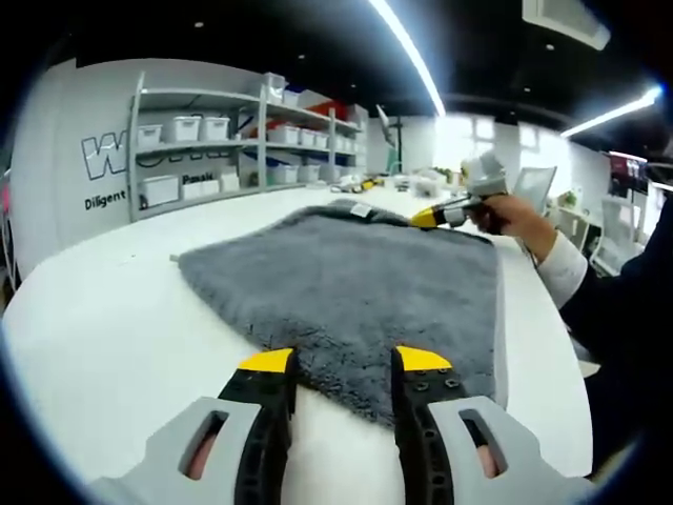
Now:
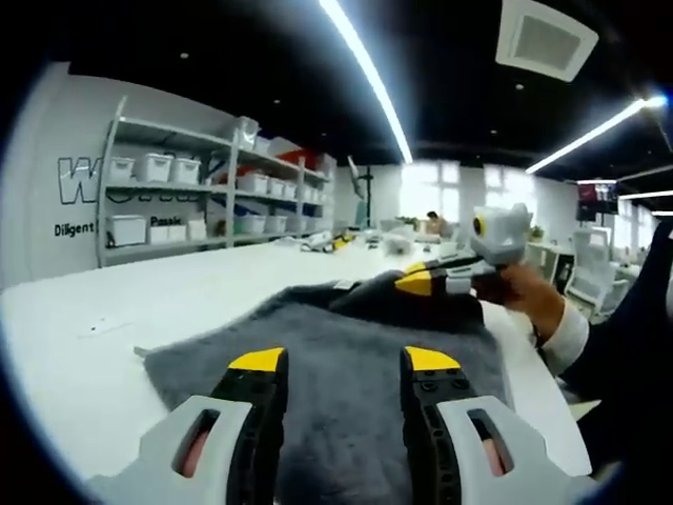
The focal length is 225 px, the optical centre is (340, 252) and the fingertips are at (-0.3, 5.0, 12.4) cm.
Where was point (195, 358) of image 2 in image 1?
[223, 252]
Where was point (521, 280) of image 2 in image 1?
[505, 206]
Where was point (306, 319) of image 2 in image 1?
[323, 226]
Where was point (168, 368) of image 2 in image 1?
[199, 259]
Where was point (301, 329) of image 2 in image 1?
[318, 232]
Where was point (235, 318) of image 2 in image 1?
[261, 227]
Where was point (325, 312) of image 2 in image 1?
[341, 222]
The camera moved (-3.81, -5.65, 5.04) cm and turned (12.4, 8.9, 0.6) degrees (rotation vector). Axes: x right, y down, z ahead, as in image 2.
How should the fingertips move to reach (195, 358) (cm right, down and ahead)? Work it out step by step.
In image 1: (223, 252)
Lens distortion: too large to triangulate
Depth by eye: about 18.2 cm
Right of the camera: about -15.5 cm
Down from the camera: about 11.2 cm
Offset = (right, down, depth) - fingertips = (-15.5, 11.2, 18.2) - (-0.3, 5.0, 12.4) = (-15.2, 6.2, 5.8) cm
Between the fingers? no
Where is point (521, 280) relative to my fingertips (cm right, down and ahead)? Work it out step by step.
In image 1: (505, 206)
Lens distortion: too large to triangulate
Depth by eye: about 21.6 cm
Right of the camera: about 23.0 cm
Down from the camera: about 3.5 cm
Offset = (right, down, depth) - fingertips = (23.0, 3.5, 21.6) - (-0.3, 5.0, 12.4) = (23.3, -1.5, 9.2) cm
Between the fingers? no
